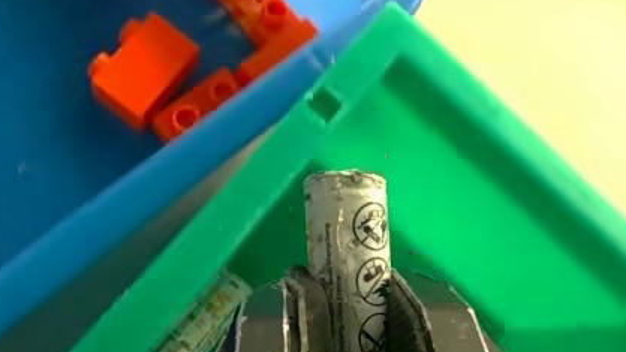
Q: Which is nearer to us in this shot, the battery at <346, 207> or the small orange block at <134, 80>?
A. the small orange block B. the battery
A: B. the battery
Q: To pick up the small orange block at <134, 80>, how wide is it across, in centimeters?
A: 2.1 cm
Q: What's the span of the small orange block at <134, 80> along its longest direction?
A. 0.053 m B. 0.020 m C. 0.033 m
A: C. 0.033 m
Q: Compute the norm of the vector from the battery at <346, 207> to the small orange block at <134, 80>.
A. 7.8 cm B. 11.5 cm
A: B. 11.5 cm
